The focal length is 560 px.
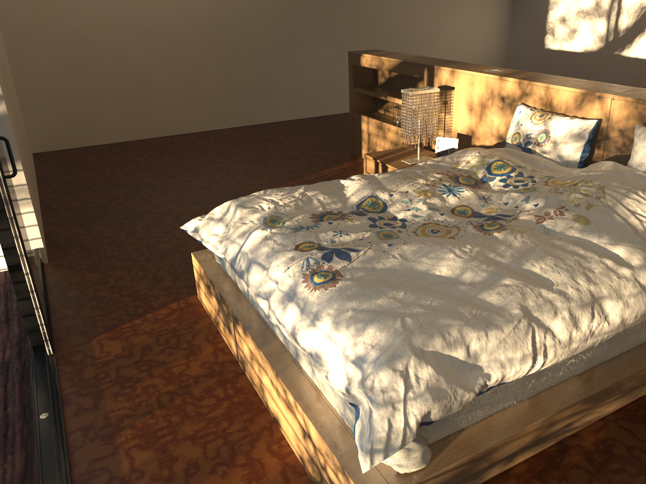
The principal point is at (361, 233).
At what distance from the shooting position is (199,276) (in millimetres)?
2829

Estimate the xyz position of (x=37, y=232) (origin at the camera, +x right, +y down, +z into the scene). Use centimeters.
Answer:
(-193, -1, 331)

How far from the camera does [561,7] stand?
7.53 metres

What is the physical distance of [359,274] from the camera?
6.38ft

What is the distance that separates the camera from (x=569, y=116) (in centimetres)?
312

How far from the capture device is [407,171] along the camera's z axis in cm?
297

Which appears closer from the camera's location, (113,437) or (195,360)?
(113,437)

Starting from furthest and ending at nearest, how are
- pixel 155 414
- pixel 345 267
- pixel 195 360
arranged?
pixel 195 360 > pixel 155 414 > pixel 345 267

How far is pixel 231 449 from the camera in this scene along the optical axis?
78.4 inches

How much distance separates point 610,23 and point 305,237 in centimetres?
637

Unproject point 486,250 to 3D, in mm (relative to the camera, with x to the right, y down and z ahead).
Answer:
(457, 62, 2054)

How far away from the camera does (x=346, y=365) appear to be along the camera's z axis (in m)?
1.60

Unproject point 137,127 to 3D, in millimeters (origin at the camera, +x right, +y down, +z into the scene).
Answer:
(-2495, -1179, 6190)

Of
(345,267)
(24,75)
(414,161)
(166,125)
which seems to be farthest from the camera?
(166,125)

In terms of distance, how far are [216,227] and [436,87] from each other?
231cm

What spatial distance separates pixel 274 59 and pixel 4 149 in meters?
4.44

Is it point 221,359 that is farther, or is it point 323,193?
point 323,193

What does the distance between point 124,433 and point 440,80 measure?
3.16m

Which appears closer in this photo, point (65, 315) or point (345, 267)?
point (345, 267)

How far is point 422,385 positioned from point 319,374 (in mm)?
458

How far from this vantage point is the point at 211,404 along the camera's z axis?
2.21 m

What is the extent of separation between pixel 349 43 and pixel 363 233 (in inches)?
214

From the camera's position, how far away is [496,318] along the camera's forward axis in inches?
67.0
